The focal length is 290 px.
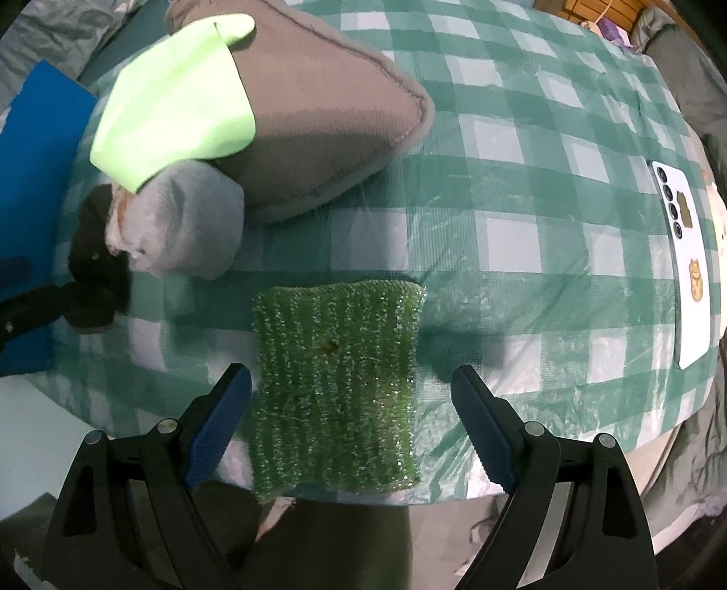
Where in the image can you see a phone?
[684,266]

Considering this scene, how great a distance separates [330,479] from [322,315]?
80mm

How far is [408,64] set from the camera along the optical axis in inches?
5.34

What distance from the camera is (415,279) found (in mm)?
129

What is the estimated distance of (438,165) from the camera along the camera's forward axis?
0.431 ft

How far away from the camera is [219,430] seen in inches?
3.10

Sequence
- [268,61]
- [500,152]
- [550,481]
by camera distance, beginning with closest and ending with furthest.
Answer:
1. [550,481]
2. [268,61]
3. [500,152]

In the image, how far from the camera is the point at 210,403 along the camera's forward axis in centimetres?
8.0

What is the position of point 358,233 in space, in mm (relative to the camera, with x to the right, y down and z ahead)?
(-2, -28, 132)

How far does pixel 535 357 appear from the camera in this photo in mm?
123

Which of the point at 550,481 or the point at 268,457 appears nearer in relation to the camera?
the point at 550,481

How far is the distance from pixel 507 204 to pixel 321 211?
0.307 feet

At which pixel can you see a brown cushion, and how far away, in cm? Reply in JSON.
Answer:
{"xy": [325, 126], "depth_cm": 11.1}

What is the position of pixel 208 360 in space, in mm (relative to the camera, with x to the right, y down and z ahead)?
(-81, 35, 133)

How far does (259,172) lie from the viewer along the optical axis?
0.365ft

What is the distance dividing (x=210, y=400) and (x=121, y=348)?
0.398 ft

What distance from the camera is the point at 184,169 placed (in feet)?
0.294

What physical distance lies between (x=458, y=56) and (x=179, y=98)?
0.171 metres

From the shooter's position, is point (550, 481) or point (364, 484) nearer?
point (550, 481)
